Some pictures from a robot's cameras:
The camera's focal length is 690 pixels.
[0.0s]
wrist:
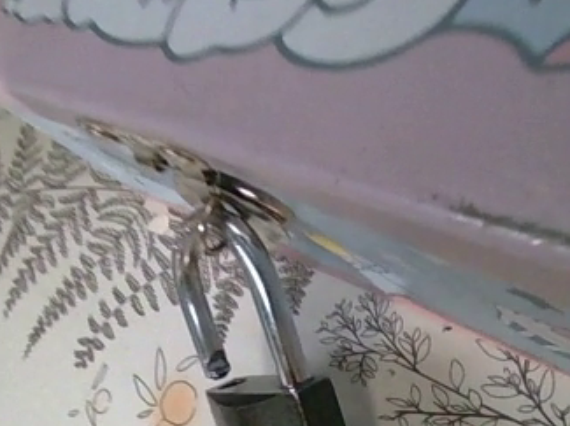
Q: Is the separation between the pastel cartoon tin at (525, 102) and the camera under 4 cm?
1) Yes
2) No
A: 2)
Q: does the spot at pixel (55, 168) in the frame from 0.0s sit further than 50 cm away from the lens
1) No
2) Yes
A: 1)
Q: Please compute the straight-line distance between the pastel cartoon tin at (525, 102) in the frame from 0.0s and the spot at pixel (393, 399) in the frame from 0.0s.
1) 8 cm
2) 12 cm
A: 1)
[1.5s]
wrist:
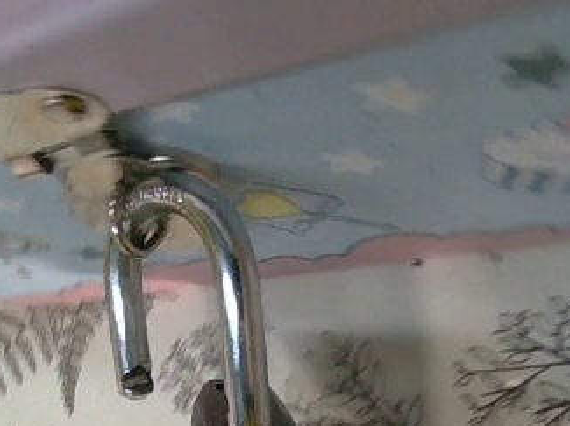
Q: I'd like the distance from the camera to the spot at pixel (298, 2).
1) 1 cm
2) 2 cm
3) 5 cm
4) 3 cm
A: 3)
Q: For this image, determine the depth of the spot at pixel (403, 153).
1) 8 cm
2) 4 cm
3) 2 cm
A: 1)
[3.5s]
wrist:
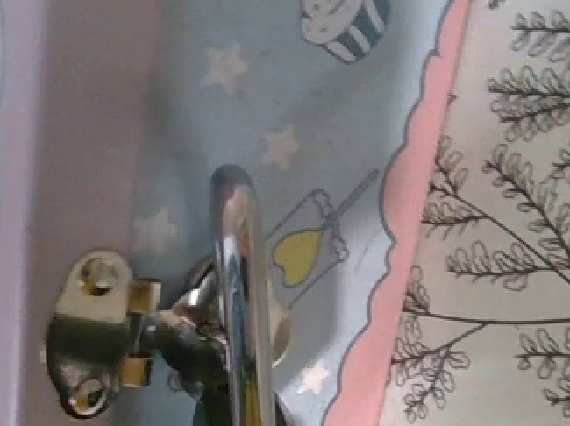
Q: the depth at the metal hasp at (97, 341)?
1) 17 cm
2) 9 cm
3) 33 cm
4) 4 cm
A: 2)
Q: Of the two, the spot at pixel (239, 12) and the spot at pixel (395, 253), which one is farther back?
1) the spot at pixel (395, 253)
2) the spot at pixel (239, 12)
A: 1)
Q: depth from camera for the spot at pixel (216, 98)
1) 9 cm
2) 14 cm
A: 1)
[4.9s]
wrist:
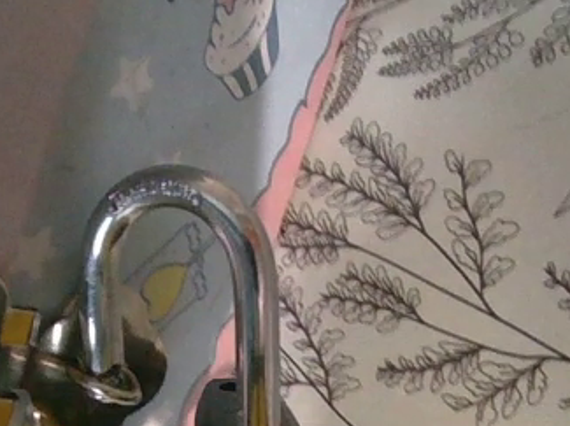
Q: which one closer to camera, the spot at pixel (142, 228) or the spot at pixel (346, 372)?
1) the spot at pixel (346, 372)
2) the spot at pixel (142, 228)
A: 2)
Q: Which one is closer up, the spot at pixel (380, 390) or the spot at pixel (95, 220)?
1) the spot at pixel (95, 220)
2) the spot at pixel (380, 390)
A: 1)
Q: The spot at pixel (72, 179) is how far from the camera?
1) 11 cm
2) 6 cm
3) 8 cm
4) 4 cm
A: 3)
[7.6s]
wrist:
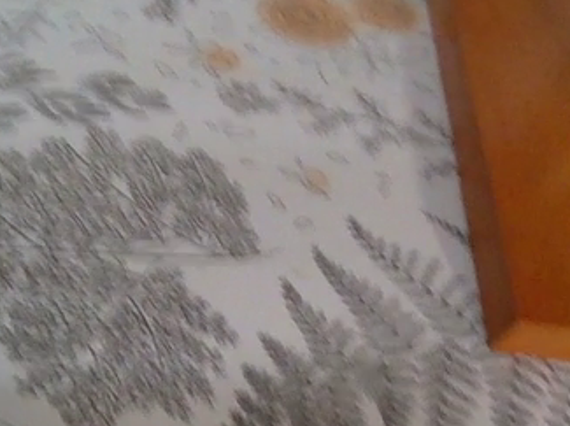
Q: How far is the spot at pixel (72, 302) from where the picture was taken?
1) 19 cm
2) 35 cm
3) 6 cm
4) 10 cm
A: 1)
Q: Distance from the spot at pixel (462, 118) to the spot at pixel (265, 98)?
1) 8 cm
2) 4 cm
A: 1)
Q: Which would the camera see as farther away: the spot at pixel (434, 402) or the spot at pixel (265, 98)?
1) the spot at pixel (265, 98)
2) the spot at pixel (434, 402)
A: 1)
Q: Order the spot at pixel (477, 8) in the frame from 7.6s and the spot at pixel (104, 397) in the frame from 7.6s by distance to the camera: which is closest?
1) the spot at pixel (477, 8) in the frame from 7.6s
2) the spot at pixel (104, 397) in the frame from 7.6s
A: 2)
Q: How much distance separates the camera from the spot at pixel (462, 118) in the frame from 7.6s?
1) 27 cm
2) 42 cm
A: 1)
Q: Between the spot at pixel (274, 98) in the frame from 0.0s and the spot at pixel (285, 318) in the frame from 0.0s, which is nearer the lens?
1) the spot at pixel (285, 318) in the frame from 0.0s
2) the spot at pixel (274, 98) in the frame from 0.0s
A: 2)
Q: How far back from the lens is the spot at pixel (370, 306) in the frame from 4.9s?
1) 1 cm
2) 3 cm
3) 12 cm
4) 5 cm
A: 3)
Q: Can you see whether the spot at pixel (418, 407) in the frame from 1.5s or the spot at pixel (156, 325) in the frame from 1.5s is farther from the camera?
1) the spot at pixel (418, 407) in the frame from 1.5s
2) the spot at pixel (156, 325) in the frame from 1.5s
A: 2)
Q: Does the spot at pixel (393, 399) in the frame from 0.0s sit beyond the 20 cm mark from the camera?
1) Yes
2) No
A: 2)
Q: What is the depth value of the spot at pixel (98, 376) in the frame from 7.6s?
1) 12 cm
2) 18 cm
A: 2)
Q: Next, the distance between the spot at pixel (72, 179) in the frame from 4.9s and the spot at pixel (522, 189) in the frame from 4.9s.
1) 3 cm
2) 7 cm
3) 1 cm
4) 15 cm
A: 2)
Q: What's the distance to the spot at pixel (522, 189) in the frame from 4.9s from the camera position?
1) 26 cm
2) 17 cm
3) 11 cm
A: 3)
